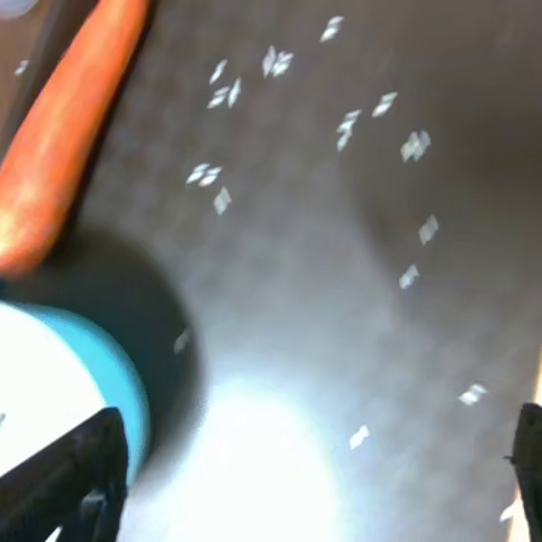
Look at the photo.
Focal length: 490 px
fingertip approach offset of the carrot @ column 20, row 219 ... 11.1 centimetres.
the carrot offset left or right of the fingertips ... 12.2 centimetres left.
